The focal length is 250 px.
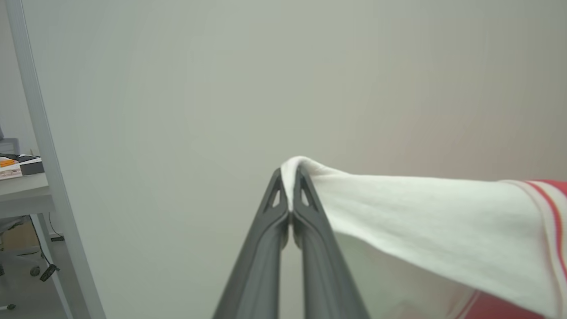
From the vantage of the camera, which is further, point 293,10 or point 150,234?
point 150,234

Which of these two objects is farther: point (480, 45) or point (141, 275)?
point (141, 275)

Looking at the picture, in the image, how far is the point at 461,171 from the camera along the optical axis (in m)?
0.299

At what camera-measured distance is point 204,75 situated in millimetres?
324

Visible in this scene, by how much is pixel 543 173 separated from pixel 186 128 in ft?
1.529

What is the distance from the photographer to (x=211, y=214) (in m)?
0.380

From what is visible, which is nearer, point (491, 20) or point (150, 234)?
point (491, 20)

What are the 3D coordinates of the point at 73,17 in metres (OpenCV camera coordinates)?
(-0.250, -0.169, 0.277)

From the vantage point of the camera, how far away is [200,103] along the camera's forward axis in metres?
0.339

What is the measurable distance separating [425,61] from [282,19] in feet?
0.577

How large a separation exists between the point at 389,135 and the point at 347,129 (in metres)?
0.052

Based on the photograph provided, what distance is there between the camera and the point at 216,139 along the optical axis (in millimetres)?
354

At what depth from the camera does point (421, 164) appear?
30.0cm

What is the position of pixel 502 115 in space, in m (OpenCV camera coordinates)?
(0.262, -0.053, 0.290)

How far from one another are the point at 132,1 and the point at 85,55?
0.295ft

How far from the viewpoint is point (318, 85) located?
12.15 inches

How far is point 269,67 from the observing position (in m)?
0.311

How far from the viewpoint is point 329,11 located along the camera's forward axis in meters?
0.297

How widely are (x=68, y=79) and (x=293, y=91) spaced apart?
0.288 m

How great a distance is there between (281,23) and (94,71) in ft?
0.806

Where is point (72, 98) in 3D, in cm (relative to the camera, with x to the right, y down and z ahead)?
(-28.1, -8.1, 31.5)
